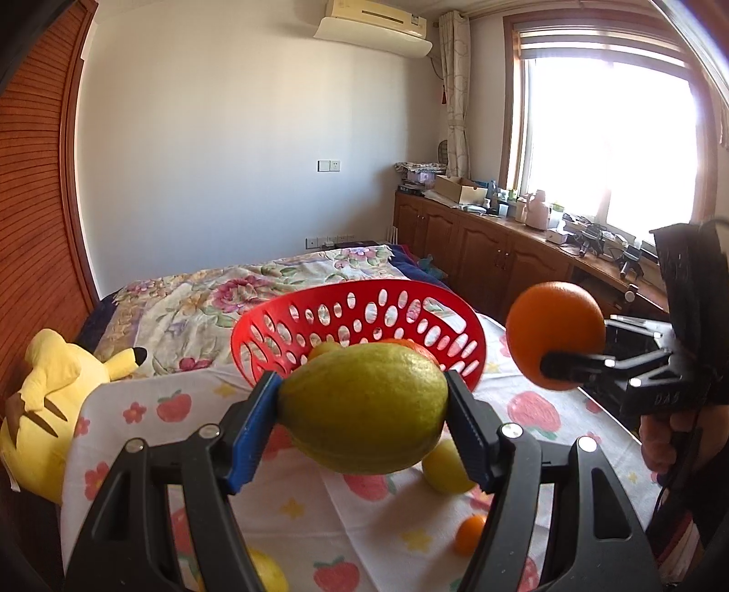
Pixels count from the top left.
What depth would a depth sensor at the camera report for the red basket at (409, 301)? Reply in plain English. The estimated depth of the red basket at (409, 301) from the camera is 0.36 m.
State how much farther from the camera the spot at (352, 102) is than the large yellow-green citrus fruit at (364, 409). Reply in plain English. The difference in camera distance, the spot at (352, 102) minus the large yellow-green citrus fruit at (364, 409), is 1.61 m.
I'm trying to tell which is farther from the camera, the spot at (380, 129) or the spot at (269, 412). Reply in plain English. Of the pair the spot at (380, 129) and the spot at (269, 412), the one farther out is the spot at (380, 129).
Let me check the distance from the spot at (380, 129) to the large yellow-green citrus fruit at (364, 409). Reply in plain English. Measured point to point, the spot at (380, 129) and the large yellow-green citrus fruit at (364, 409) are 2.28 m apart.
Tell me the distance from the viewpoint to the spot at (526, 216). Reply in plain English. Relative to the camera, the spot at (526, 216) sits at a depth of 1.44 m.
